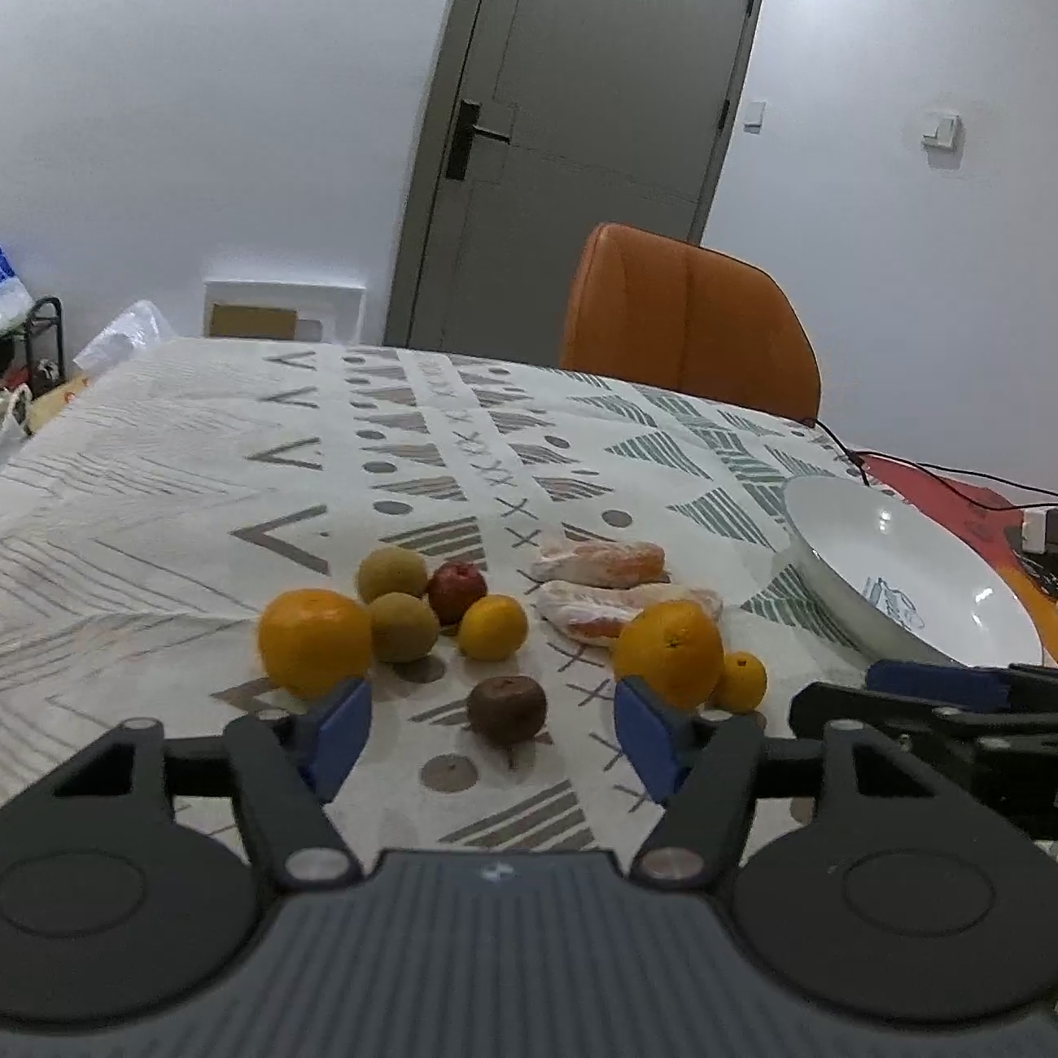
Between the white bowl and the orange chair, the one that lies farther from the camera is the orange chair.
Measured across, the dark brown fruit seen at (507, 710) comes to 1.0 inches.
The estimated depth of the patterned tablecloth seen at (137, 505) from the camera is 9.6 inches.
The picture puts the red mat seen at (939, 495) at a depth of 23.3 inches.
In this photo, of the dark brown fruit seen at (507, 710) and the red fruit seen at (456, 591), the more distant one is the red fruit.
